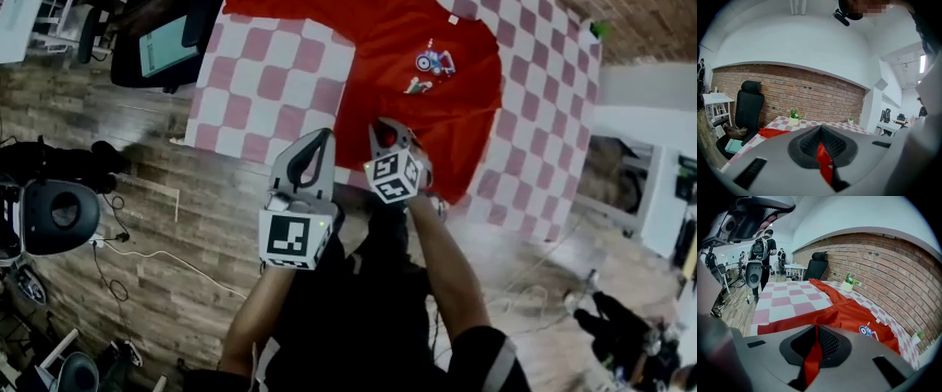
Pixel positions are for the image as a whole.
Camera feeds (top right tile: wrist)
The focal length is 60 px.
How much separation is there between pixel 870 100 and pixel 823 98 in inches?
34.56

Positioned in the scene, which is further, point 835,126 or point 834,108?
point 834,108

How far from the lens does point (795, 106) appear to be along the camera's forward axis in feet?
2.40

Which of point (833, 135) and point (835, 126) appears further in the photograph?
point (835, 126)

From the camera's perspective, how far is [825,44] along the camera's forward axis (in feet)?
2.13

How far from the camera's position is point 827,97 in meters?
0.83

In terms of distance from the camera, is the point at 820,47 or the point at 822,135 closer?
the point at 822,135

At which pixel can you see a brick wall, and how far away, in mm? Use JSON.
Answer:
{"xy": [811, 95], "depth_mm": 776}

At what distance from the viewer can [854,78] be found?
30.37 inches

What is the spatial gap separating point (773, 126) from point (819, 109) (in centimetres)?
58.5

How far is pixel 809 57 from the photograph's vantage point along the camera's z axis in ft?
2.01

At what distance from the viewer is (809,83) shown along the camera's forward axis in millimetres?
763

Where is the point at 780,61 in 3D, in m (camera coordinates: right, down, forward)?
(-0.456, -0.431, 0.538)

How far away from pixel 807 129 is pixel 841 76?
78.0 centimetres

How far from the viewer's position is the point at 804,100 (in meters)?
0.76

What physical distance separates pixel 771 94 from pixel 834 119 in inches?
38.80

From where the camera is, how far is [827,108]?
83.5 cm

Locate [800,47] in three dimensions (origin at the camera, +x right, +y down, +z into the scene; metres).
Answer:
(-0.250, -0.635, 0.577)
